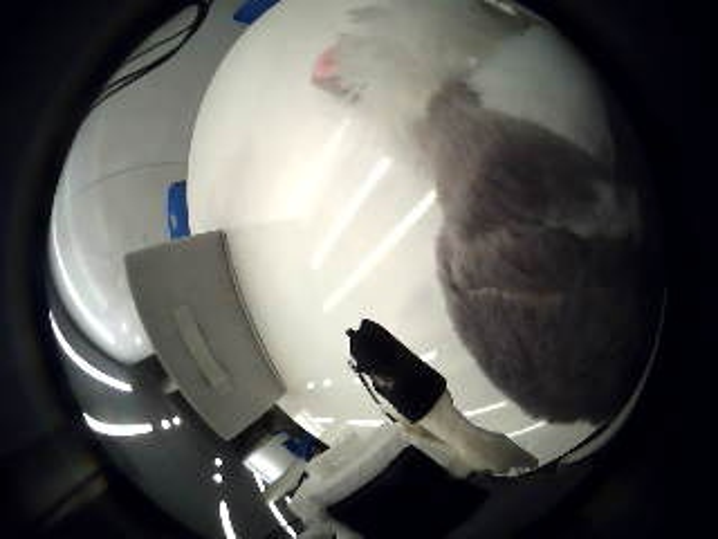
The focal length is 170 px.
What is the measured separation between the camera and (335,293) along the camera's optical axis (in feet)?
0.40

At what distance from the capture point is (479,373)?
79 millimetres

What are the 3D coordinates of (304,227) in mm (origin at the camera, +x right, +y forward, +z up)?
(-39, 120, 28)

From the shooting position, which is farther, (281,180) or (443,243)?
(281,180)

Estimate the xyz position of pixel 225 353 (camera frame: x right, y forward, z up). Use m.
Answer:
(-0.198, 0.195, -0.133)

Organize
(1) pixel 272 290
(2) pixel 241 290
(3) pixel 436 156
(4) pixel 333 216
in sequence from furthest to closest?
(2) pixel 241 290 → (1) pixel 272 290 → (4) pixel 333 216 → (3) pixel 436 156

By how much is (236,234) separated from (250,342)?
173mm

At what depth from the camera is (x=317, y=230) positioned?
114mm

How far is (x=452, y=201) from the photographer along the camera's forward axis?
0.07m

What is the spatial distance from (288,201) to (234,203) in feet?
0.39

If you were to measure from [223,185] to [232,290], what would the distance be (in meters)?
0.16

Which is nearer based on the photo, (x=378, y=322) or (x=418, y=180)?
(x=418, y=180)

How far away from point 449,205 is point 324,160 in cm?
7.9

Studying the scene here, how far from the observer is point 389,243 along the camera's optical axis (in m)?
0.09

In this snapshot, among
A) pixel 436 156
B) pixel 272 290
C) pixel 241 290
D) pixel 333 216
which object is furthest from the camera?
pixel 241 290

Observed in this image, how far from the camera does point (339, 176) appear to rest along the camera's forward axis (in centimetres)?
9.3

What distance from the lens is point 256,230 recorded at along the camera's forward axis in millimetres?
158

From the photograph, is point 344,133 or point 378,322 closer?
point 344,133

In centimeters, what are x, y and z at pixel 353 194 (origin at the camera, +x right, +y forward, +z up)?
(-0.2, 9.2, 4.1)

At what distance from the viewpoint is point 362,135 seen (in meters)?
0.08

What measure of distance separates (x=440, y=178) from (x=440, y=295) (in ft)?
0.19

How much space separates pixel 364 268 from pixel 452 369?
0.285ft

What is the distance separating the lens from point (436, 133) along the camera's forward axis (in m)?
0.06
